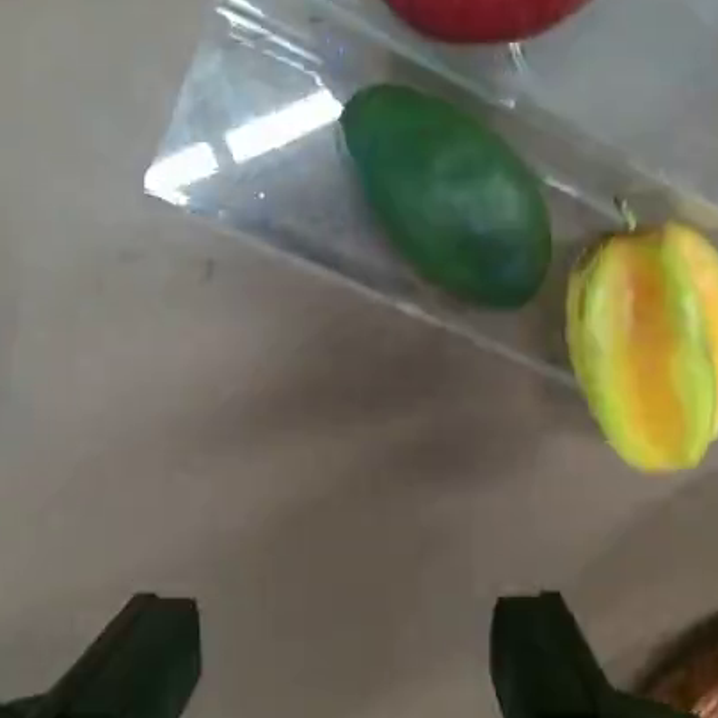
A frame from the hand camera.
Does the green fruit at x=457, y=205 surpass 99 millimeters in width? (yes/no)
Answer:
no
